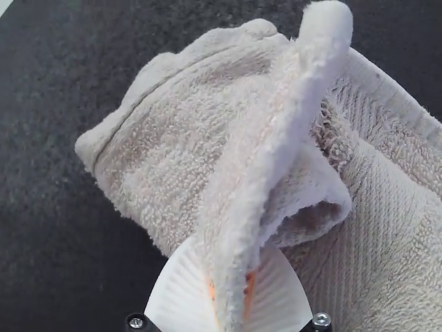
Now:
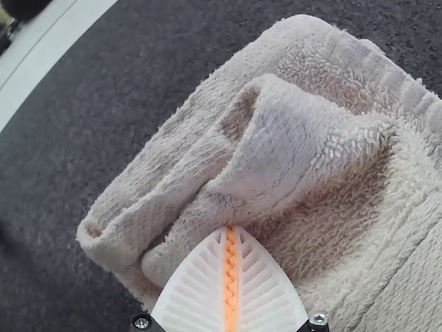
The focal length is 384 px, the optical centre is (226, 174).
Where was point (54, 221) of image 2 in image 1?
[22, 178]
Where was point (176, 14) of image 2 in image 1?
out of view
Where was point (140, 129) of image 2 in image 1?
[85, 84]
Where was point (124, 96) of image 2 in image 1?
[64, 58]
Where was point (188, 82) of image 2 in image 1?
[121, 40]
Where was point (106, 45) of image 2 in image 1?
[34, 16]
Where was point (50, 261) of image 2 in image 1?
[26, 213]
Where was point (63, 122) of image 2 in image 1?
[8, 90]
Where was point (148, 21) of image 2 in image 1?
out of view
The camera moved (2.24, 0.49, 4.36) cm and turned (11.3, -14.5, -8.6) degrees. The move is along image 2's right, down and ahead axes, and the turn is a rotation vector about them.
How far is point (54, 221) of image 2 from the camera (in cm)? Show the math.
In image 1: (22, 178)
Lens distortion: too large to triangulate
Depth: about 20.8 cm
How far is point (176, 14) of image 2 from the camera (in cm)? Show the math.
In image 1: out of view, so can't triangulate
Depth: about 25.0 cm
